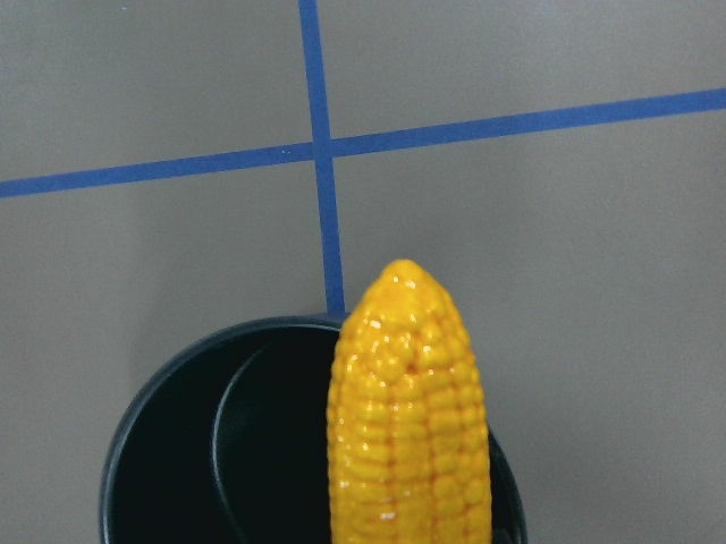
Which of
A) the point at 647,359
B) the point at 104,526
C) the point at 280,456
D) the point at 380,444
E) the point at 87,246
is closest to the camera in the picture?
the point at 380,444

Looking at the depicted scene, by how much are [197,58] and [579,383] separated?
0.278m

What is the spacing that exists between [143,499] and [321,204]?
17.0 centimetres

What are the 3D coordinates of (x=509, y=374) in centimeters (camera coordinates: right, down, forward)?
(7.8, 5.6, 27.8)

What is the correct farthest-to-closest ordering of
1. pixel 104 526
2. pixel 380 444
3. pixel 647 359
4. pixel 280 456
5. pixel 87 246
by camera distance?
pixel 87 246
pixel 280 456
pixel 647 359
pixel 104 526
pixel 380 444

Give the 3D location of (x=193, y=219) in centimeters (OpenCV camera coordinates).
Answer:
(-9.9, -3.0, 30.6)

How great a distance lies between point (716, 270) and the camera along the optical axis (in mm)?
259

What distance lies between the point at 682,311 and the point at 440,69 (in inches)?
6.91

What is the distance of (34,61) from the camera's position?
0.321 m

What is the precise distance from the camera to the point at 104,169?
31.4cm

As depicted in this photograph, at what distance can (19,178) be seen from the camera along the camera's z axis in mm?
324

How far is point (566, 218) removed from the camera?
0.271 meters

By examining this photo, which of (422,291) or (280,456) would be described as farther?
(280,456)

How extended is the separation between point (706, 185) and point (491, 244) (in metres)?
0.108

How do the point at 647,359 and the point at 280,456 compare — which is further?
the point at 280,456

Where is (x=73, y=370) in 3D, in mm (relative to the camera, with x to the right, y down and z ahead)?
(-178, 61, 321)

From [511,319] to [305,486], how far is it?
0.482 ft

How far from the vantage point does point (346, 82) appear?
0.288 metres

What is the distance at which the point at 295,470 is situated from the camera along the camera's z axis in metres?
0.294

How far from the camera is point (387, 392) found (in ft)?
0.436

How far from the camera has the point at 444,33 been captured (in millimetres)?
279

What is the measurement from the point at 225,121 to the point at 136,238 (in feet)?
0.287

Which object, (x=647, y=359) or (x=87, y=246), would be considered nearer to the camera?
(x=647, y=359)
